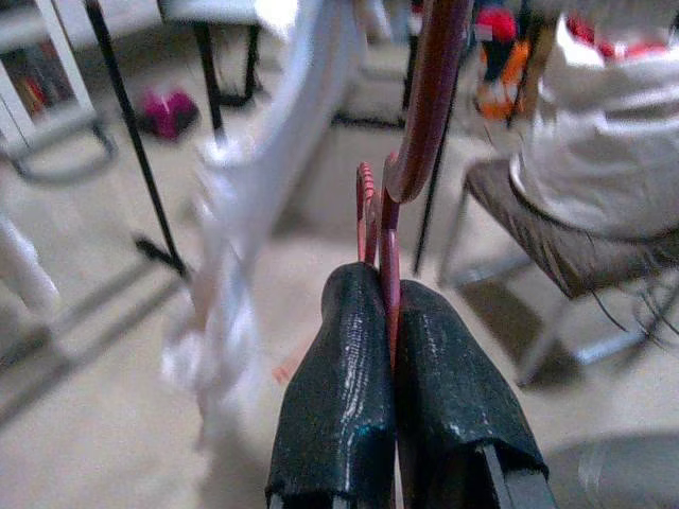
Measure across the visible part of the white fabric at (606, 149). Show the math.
Real span ≈ 29.8 cm
Edge pixels: (585, 229), (631, 59)
Apparent span = √((631 - 585)² + (229 - 59)²) = 176 px
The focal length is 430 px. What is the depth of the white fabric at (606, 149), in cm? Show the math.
Depth = focal length × real span / apparent span = 430 × 29.8 / 176 = 72.8 cm
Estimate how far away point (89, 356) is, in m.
1.05
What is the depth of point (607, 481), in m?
0.40
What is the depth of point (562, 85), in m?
0.75
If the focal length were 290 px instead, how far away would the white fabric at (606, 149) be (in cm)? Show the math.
Depth = focal length × real span / apparent span = 290 × 29.8 / 176 = 49.1 cm
